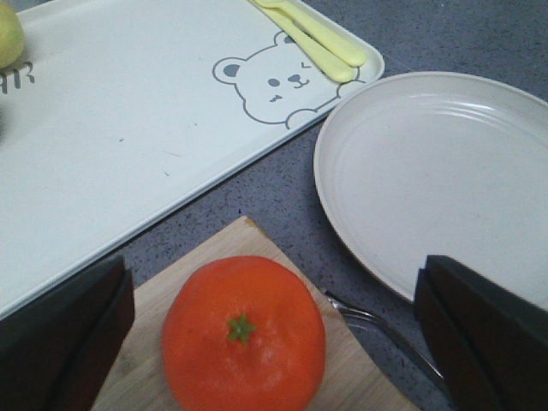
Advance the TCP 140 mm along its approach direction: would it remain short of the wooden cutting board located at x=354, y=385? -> no
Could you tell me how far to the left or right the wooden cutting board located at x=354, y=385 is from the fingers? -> right: 39 mm
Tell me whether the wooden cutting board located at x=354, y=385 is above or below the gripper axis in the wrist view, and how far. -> down: 87 mm
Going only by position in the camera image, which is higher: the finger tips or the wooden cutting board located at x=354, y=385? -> the finger tips
